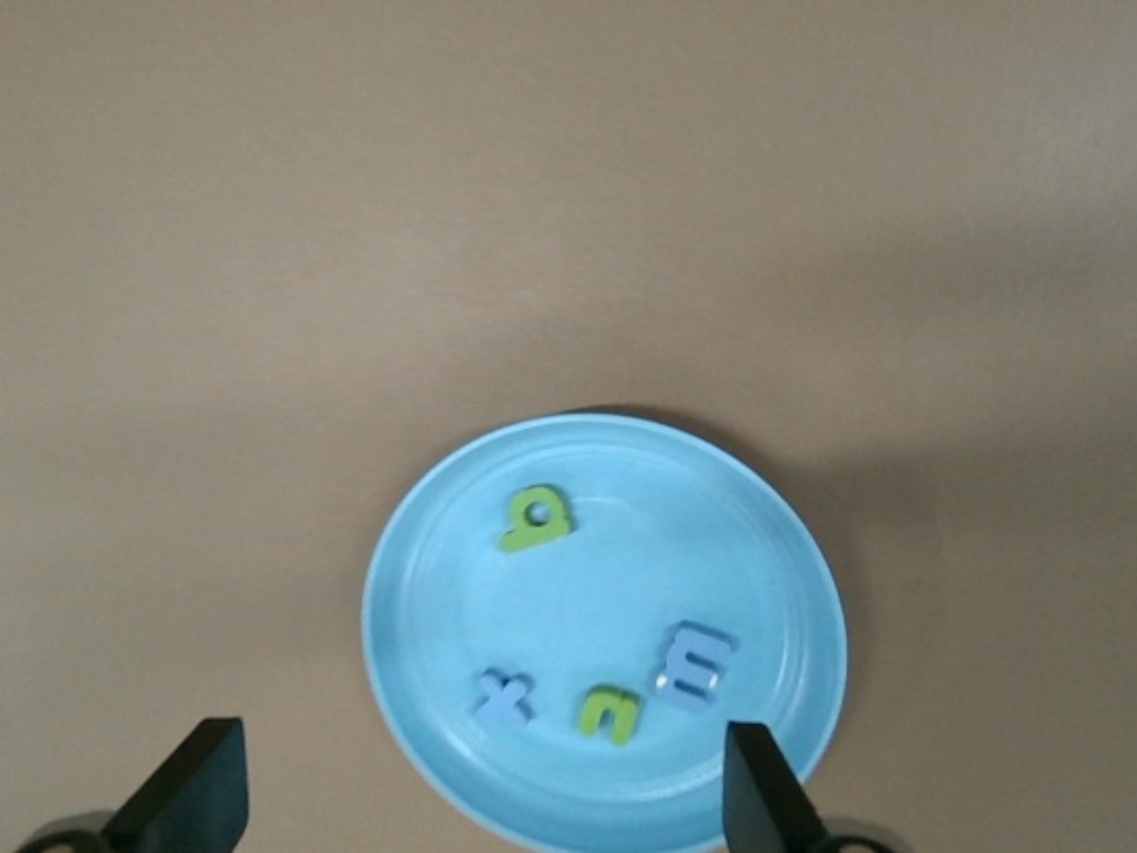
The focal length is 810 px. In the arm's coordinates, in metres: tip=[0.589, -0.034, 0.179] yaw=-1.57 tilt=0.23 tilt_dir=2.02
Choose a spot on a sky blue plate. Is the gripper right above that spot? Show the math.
Sky blue plate: at (680, 617)
Going straight down, the gripper lands at: (601, 526)
Offset right in the picture ≈ 0.034 m
Offset up in the picture ≈ -0.040 m
Picture right, in the arm's axes = (cos(yaw), sin(yaw)) = (cos(-1.57), sin(-1.57)) = (0.001, -1.000)
Picture up, in the arm's axes = (-sin(yaw), cos(yaw)) = (1.000, 0.001)
Move = offset right * picture right + offset up * picture up = 0.034 * (0.001, -1.000) + (-0.040) * (1.000, 0.001) = (-0.040, -0.034) m
Target = tip + move = (0.589, -0.034) + (-0.040, -0.034) = (0.549, -0.068) m
Distance to move = sqrt((-0.040)^2 + (-0.034)^2) = 0.052 m
Lined up (within 0.02 m)? 0.052 >= 0.02, so no
